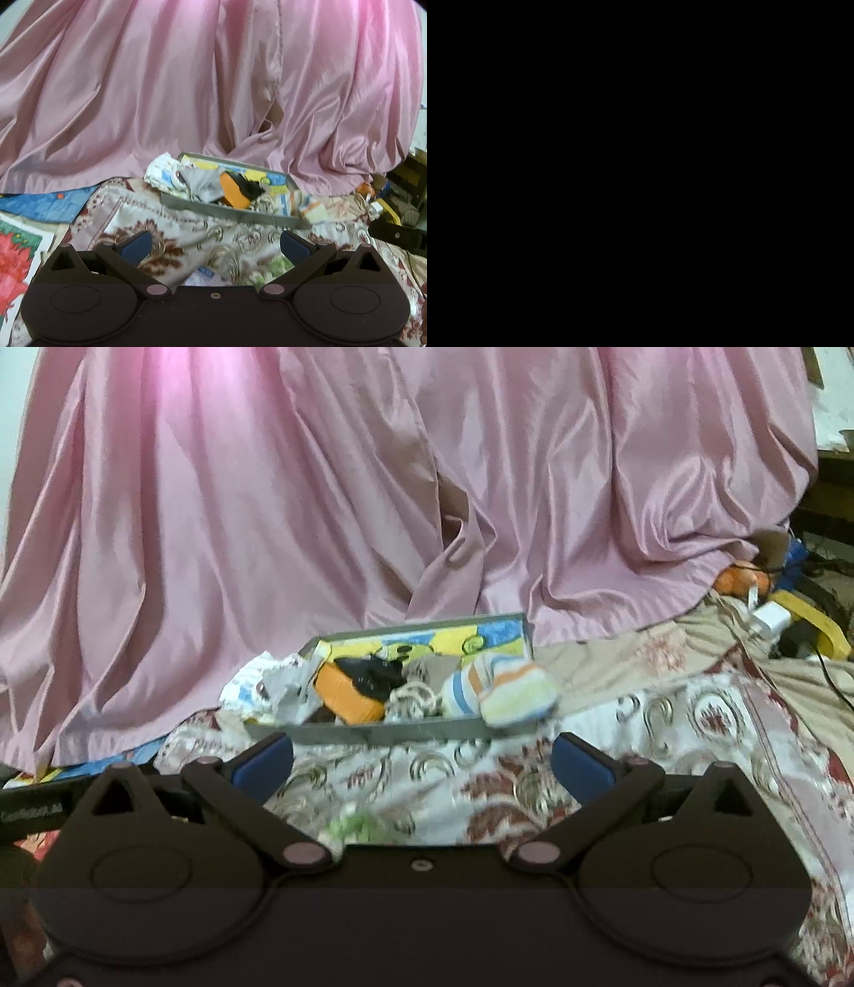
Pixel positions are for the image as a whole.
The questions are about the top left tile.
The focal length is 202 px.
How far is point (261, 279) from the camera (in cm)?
22.1
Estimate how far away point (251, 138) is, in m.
0.65
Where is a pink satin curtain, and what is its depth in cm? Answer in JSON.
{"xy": [187, 93], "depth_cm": 54.9}
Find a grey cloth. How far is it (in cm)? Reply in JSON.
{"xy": [205, 184], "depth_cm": 40.4}
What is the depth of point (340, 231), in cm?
43.0
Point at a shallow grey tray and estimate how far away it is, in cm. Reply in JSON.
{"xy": [232, 211], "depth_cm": 39.3}
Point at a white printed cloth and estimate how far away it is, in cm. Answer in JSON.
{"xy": [160, 174], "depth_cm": 40.5}
